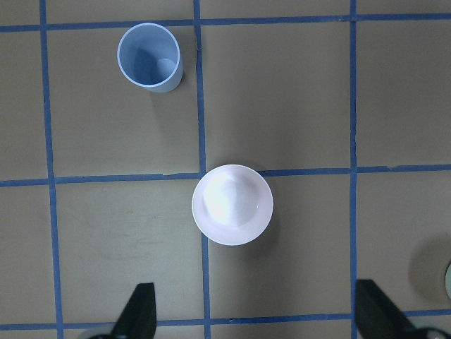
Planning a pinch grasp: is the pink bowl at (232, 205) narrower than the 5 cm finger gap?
No
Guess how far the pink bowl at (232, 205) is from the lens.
51.7 cm
